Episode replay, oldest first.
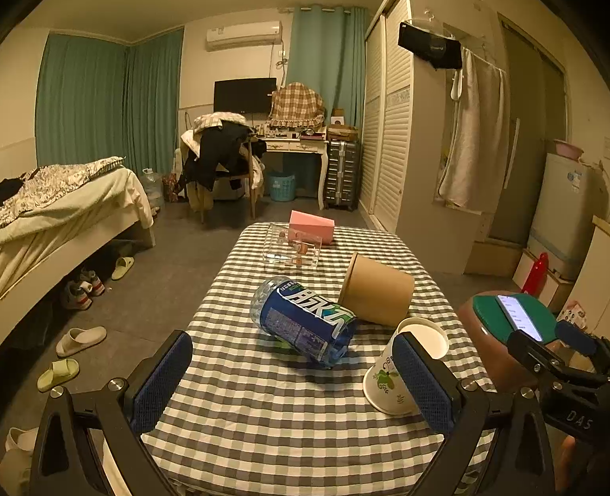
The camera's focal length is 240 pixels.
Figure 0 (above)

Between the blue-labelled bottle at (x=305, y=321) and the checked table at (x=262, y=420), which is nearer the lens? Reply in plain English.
The checked table, I think.
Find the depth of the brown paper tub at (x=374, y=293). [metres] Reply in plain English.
Approximately 0.28 m.
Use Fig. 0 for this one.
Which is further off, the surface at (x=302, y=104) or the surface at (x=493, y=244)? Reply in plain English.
The surface at (x=302, y=104) is further away.
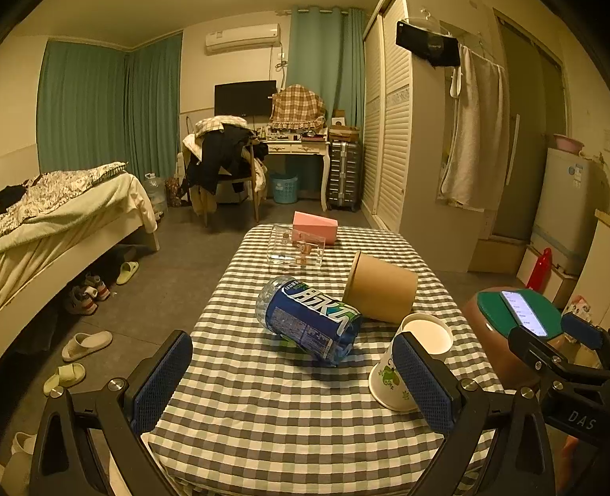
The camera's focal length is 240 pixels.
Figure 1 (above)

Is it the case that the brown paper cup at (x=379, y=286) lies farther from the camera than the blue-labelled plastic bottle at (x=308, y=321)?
Yes
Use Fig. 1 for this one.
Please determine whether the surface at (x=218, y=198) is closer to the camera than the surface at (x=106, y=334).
No
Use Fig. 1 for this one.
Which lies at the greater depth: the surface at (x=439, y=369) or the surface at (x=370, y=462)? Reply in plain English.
The surface at (x=370, y=462) is further away.
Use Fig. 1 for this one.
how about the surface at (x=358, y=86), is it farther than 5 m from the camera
No
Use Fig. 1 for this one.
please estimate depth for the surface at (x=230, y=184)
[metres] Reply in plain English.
Roughly 2.36 m.
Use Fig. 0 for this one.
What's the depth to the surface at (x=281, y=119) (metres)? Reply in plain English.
Approximately 2.32 m.
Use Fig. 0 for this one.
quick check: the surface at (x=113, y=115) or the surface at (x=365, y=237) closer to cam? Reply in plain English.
The surface at (x=365, y=237) is in front.
